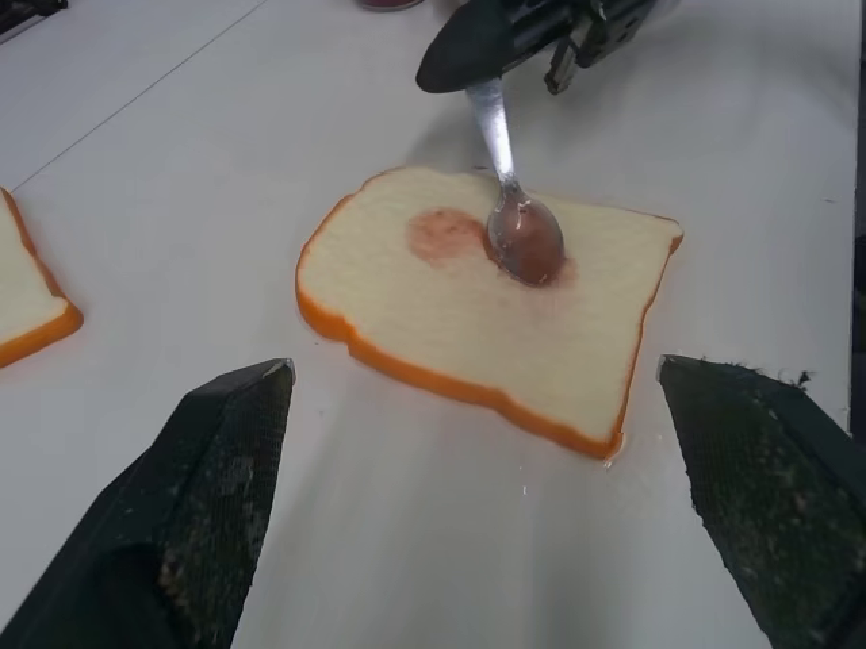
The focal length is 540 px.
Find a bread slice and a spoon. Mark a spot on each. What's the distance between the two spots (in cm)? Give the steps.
Bread slice: pixel (398, 283), depth ≈ 20.8 cm
Spoon: pixel (524, 235), depth ≈ 19.9 cm
Difference in the image plane ≈ 5.1 cm
Depth difference = 20.8 - 19.9 = 0.9 cm
Straight-line distance = √(difference in the image plane² + depth difference²) = √(5.1² + 0.9²) = 5.2 cm
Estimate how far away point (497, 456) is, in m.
0.173
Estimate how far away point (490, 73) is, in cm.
21.5
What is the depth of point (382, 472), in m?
0.172
